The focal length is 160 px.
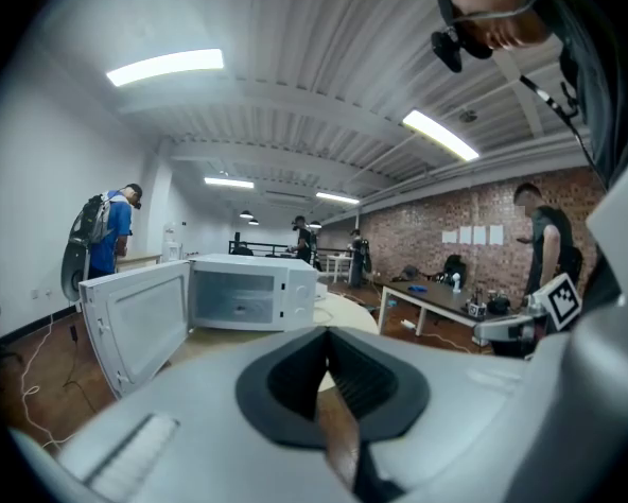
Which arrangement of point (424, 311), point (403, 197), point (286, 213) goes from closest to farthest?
point (424, 311)
point (403, 197)
point (286, 213)

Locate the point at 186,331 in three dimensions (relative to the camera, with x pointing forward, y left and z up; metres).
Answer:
(0.397, 0.403, -0.252)

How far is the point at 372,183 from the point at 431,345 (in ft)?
11.067

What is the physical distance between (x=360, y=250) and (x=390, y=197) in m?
1.773

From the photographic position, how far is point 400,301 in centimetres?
290.2

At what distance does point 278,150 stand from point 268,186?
196.7 cm

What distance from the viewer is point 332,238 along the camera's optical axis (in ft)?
18.269

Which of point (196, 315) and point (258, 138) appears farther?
point (258, 138)

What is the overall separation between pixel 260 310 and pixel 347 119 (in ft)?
7.282

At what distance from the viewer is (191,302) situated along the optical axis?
1.448 ft

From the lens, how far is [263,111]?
1831 millimetres

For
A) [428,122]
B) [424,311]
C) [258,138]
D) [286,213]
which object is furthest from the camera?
[286,213]

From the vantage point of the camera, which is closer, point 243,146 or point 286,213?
point 243,146

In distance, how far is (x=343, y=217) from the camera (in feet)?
17.378

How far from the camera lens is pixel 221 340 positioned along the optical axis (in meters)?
0.452

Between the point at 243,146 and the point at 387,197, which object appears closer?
the point at 243,146

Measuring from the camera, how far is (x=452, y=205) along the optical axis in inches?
90.28

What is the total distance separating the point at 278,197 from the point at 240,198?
4.153ft

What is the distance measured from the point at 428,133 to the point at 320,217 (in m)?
4.571

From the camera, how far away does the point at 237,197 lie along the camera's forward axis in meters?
4.820

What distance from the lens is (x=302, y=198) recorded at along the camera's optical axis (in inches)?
198.43

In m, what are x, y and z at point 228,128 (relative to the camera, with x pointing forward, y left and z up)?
(2.165, 1.496, 2.110)

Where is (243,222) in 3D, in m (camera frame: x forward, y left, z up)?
(5.121, 2.391, 0.982)
